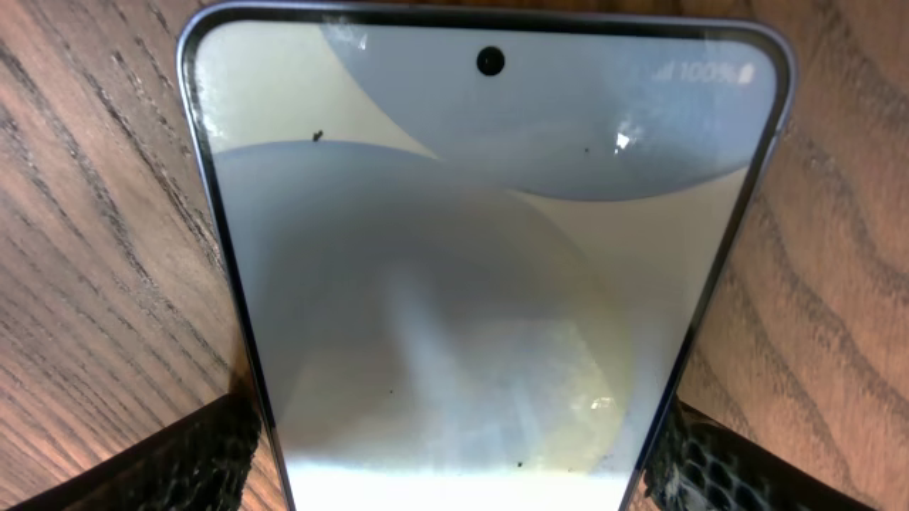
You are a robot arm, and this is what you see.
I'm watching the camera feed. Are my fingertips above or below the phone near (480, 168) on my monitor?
below
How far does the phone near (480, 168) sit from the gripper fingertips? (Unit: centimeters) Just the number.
5.6
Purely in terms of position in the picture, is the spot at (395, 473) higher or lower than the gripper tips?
lower
